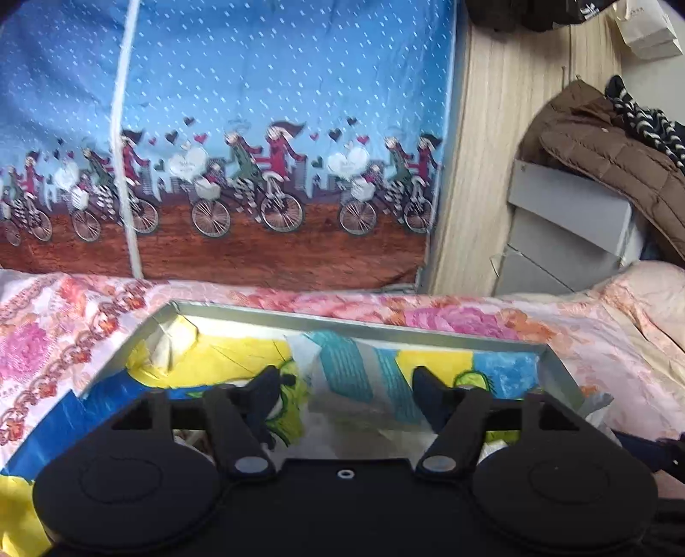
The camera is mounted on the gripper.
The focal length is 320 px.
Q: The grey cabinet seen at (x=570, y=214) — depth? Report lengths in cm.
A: 63.1 cm
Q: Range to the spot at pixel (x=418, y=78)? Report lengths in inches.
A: 28.1 in
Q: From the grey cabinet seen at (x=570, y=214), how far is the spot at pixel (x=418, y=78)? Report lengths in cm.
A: 53.5 cm
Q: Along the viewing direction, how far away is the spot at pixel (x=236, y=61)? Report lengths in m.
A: 0.621 m
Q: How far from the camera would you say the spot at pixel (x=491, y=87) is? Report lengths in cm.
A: 71.4 cm
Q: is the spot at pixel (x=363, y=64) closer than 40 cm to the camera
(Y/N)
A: N
